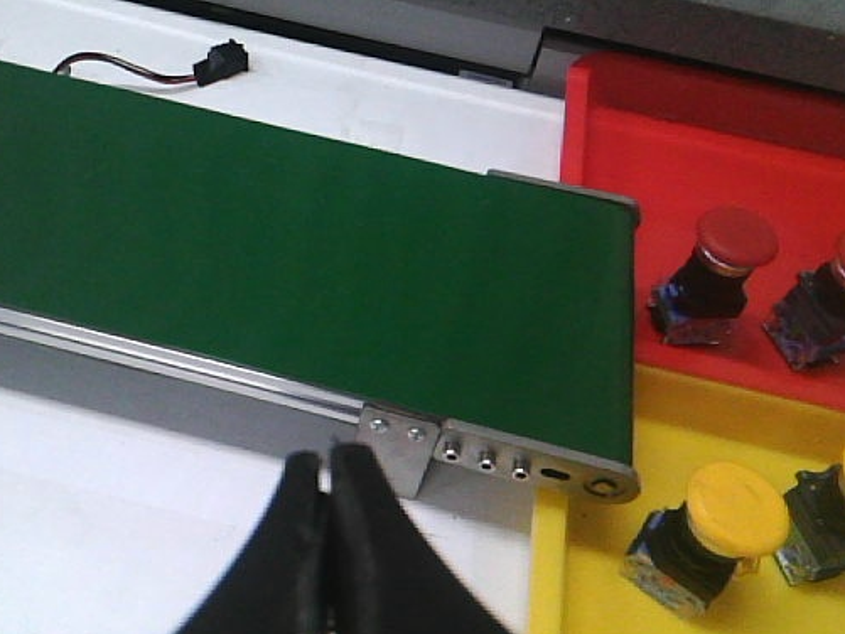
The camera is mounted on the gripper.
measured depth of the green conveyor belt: 379 millimeters.
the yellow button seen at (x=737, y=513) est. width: 37 millimeters.
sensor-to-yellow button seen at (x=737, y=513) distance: 311 millimeters.
